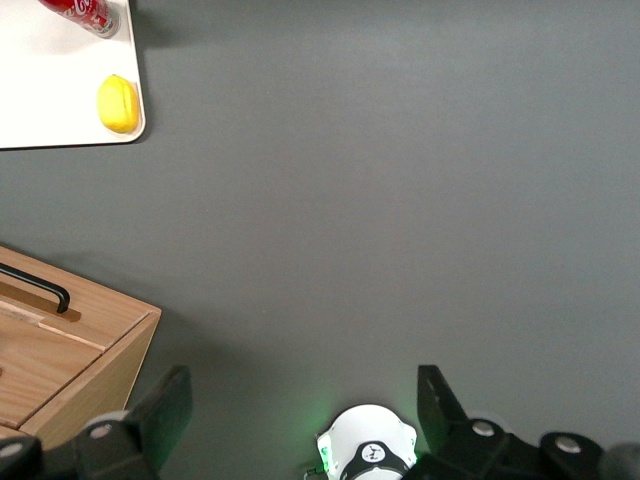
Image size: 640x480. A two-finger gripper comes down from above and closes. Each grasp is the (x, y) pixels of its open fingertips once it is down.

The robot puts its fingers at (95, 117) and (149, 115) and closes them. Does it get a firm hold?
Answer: Yes

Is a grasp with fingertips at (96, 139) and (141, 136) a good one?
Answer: No

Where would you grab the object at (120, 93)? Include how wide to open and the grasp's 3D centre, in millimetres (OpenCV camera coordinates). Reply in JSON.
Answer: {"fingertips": [[93, 111], [146, 93]], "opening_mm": 87, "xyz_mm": [-319, -215, 596]}

